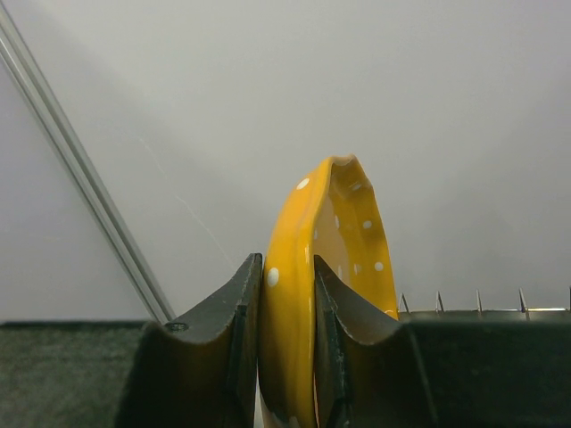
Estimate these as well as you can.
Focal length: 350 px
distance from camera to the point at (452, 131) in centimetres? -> 33.4cm
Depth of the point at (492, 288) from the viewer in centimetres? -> 39.6cm
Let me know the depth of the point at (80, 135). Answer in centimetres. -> 55.2cm
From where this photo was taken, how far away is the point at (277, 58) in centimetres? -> 36.9cm
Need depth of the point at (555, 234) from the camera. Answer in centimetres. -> 34.1cm
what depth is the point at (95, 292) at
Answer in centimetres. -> 58.5cm
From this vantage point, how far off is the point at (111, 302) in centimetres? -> 60.5cm
